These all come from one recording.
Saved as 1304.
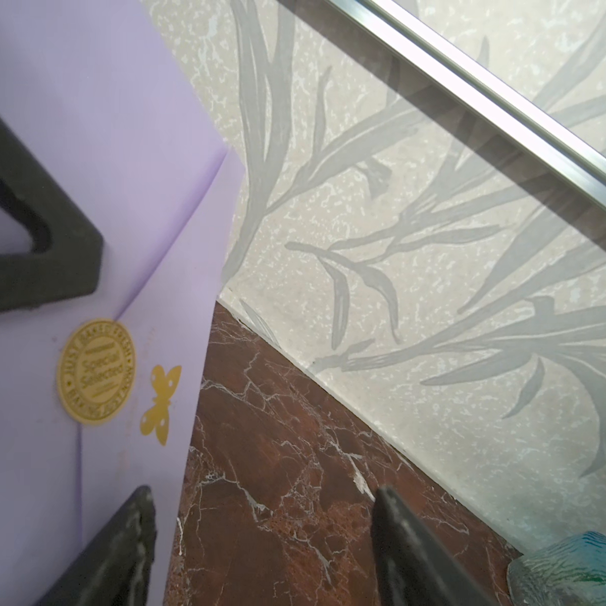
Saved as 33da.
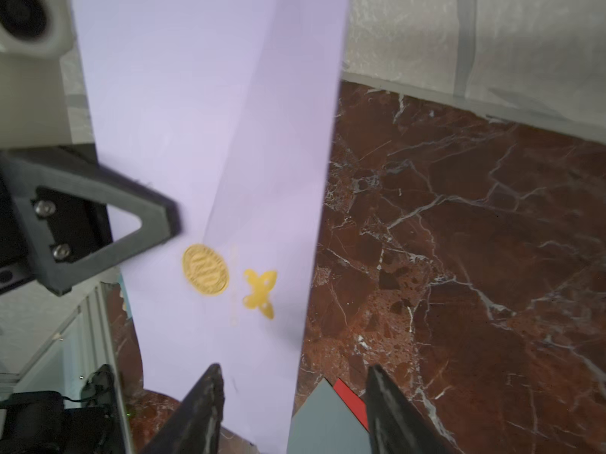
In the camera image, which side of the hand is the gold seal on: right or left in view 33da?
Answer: Left.
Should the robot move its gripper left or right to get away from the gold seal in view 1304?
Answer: Right.
